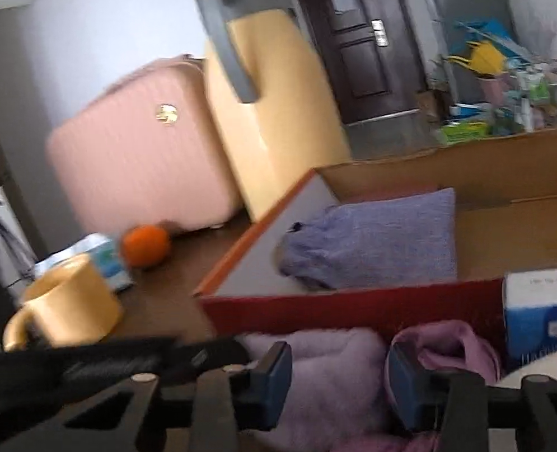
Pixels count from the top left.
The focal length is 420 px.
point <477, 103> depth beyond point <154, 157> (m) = 2.08
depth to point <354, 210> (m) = 0.33
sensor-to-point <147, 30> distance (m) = 2.68
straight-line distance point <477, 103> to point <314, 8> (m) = 2.52
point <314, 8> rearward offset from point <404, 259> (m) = 3.99
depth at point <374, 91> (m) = 4.47
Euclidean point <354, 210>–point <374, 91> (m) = 4.52
